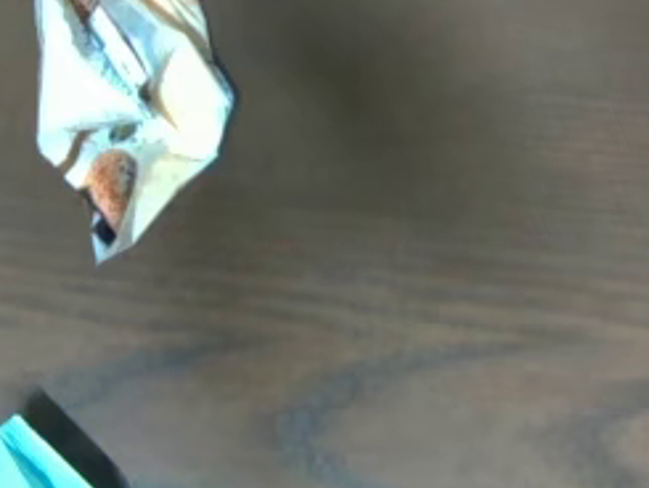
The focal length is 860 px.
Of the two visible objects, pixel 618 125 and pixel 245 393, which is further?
pixel 618 125

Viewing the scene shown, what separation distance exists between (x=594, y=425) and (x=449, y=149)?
12.2 centimetres

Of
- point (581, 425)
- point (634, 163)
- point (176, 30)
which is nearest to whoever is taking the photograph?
point (176, 30)

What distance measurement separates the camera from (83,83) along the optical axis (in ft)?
0.953

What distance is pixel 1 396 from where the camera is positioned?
12.39 inches

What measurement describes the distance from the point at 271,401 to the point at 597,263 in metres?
0.140

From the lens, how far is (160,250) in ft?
1.086

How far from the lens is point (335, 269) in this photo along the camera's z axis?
334mm

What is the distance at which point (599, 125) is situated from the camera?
0.357 metres

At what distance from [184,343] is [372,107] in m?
0.120

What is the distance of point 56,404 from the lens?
315mm

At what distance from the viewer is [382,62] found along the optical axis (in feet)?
1.168

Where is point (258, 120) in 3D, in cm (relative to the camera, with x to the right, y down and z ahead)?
(-2.6, -5.0, 34.6)

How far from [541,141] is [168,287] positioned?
162mm

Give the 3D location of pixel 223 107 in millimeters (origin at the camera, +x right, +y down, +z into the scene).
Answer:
(-37, -51, 322)

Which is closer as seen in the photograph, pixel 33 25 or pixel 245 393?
pixel 245 393

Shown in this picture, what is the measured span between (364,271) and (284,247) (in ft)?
0.105

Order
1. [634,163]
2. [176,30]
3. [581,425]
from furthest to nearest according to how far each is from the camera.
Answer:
[634,163], [581,425], [176,30]

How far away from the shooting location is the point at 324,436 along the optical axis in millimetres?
320

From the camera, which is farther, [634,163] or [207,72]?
[634,163]

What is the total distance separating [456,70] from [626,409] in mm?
152

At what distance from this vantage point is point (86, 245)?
0.329 meters

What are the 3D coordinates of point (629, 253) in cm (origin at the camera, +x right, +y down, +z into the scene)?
(12.4, 0.4, 34.5)
